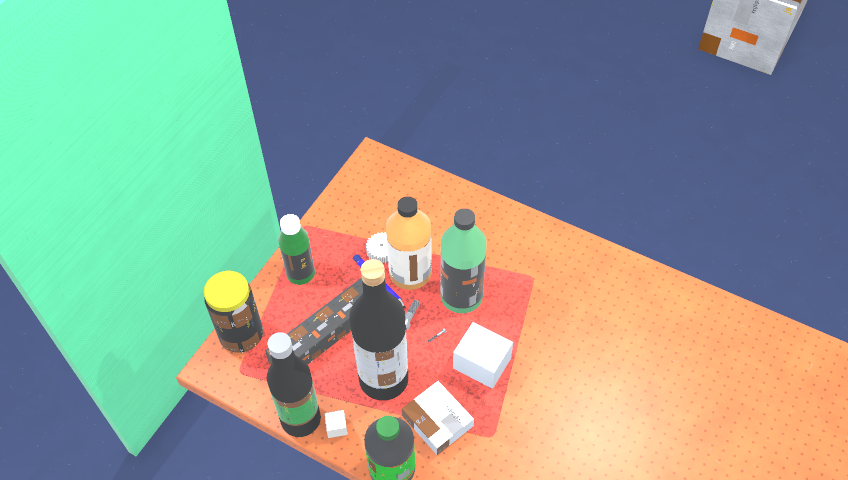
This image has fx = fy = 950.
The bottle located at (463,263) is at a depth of 4.6 feet.
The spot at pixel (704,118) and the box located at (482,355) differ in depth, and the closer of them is the box located at (482,355).
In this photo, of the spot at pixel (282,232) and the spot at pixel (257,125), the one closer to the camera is the spot at pixel (282,232).
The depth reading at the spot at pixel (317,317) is 4.8 feet.
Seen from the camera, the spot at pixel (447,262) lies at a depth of 4.6 feet.
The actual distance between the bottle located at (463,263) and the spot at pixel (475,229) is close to 0.2 feet.
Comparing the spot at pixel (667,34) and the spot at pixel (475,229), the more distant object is the spot at pixel (667,34).
